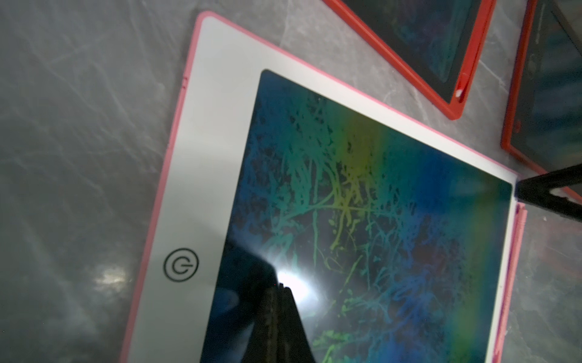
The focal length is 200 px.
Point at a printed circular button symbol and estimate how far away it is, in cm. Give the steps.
Location: (180, 263)
Opposite edges: (169, 253), (192, 276)
Size in the image = √((192 - 169)² + (276 - 253)²) = 33 px
Actual size ≈ 1.2 cm
Depth = focal length · actual size / size in the image = 200 · 1.2 / 33 = 7.3 cm
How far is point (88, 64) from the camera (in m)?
0.069
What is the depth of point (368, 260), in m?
0.112
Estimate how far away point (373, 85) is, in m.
0.113
